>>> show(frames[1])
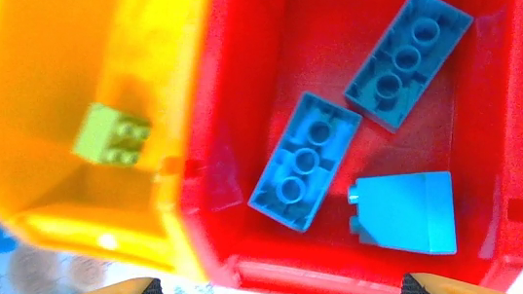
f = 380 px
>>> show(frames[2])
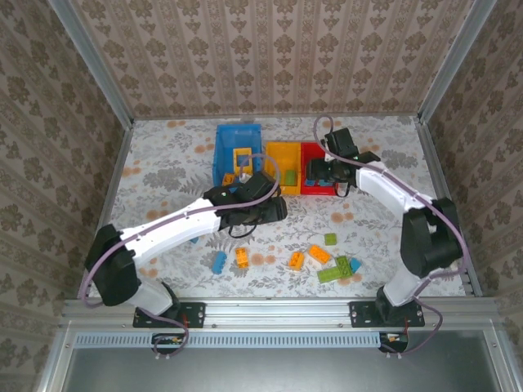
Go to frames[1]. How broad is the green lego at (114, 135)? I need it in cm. 3.5 centimetres
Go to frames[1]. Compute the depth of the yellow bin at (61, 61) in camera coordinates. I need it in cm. 21.8 centimetres
